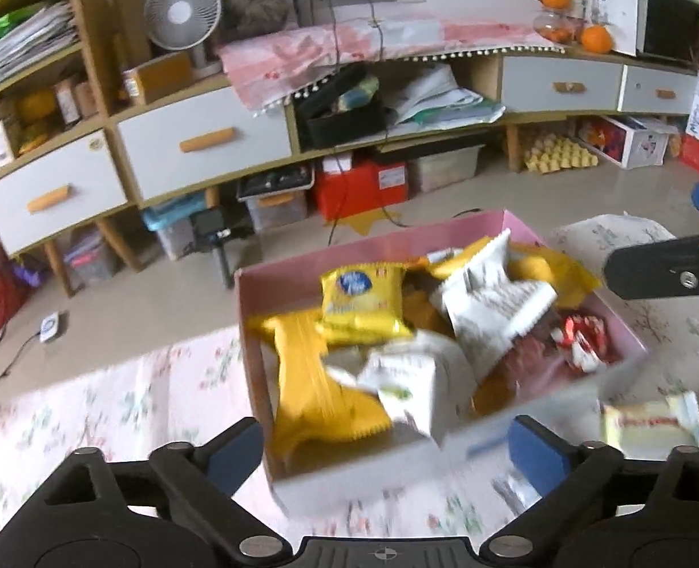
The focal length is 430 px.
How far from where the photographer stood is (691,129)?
3.870 feet

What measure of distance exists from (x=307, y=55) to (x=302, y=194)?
0.357m

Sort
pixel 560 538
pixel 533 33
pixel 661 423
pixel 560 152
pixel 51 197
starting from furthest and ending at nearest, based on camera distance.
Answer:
pixel 560 152 → pixel 533 33 → pixel 51 197 → pixel 661 423 → pixel 560 538

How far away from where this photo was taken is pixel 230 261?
3.297 ft

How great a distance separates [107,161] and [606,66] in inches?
53.62

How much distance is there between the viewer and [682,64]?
104.2cm

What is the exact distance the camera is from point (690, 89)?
3.588ft

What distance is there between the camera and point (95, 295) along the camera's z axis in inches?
38.33

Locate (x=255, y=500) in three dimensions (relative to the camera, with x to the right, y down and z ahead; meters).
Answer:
(-0.062, 0.135, 0.240)

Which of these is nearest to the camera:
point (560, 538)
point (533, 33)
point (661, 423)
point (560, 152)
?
point (560, 538)

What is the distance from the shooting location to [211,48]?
0.921 metres

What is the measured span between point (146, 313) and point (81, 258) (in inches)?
10.69

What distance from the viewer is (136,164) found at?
2.733ft

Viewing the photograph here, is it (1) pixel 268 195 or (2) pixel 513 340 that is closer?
(2) pixel 513 340

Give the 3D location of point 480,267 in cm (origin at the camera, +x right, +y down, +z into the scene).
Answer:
(8.1, -1.1, 25.7)

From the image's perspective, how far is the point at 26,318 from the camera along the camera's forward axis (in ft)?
3.092

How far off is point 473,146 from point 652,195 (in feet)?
2.043

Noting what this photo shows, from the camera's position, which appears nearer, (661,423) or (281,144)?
(661,423)

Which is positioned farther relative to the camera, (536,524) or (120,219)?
(120,219)

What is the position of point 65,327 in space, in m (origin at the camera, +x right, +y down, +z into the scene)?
(-0.719, 0.092, 0.898)

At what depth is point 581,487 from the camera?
0.069 metres

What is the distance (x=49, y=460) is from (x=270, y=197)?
83.8 centimetres

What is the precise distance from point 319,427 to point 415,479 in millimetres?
65
